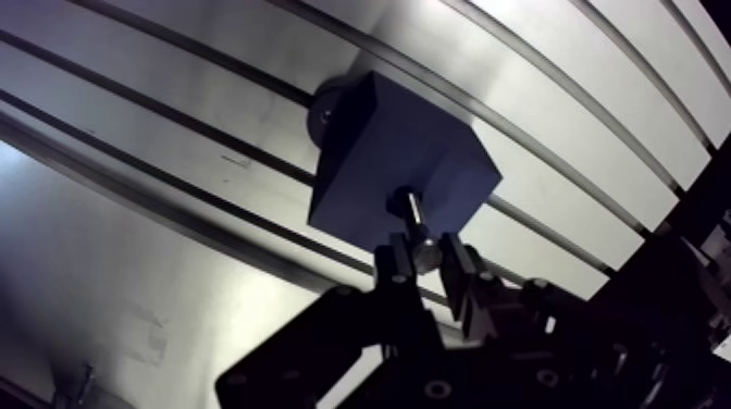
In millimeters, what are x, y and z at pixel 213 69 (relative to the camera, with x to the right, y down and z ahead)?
(-85, -87, 242)

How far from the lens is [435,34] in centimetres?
22.9

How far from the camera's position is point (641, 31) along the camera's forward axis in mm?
214

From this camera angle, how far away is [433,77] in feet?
0.816

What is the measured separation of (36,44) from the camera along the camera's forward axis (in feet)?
0.734

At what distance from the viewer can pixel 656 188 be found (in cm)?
28.0

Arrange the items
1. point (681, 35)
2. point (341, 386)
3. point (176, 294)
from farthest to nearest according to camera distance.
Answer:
point (341, 386) > point (176, 294) > point (681, 35)

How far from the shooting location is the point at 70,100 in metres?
0.250

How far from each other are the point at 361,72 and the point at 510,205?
15.0 centimetres

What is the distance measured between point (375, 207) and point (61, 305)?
35.5 cm

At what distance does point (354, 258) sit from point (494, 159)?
0.129 metres

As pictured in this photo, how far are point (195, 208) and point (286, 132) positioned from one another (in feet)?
0.319

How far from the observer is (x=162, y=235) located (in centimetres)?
29.7

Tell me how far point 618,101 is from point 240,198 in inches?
11.06

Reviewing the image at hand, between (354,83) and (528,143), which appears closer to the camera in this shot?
(354,83)

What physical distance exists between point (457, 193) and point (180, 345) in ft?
1.008

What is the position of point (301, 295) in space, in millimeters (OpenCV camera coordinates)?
(-38, 69, 326)

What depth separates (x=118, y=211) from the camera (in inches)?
11.23

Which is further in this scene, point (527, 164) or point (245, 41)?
point (527, 164)

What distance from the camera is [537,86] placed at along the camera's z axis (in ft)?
0.798

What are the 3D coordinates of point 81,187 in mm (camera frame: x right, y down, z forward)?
(-208, -16, 275)

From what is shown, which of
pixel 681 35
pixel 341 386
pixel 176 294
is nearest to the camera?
pixel 681 35

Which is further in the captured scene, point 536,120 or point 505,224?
point 505,224
